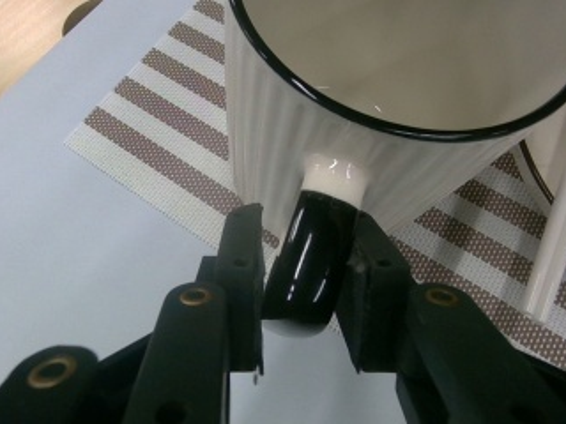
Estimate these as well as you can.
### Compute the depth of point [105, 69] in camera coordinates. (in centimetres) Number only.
20.1

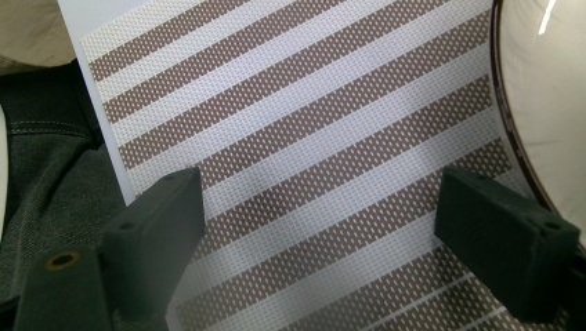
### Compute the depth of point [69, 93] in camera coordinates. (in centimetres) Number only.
25.0

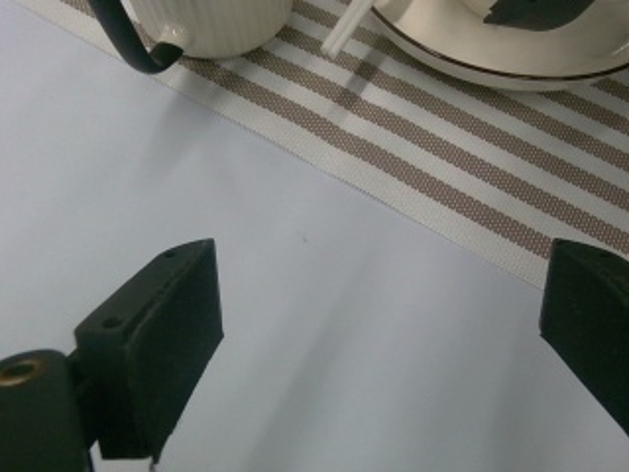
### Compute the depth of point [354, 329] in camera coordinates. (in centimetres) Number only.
17.6

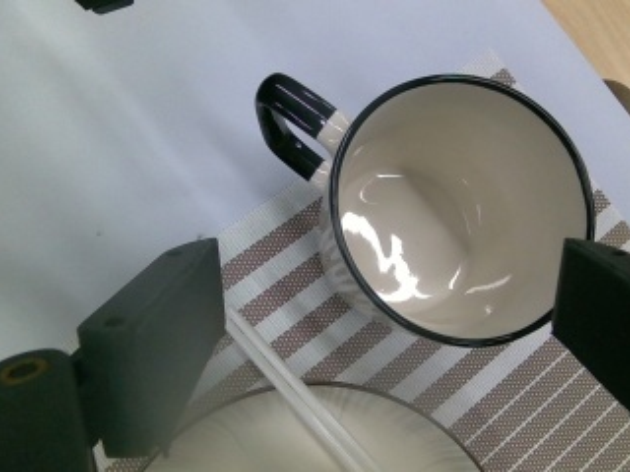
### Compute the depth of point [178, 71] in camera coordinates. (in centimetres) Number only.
23.6

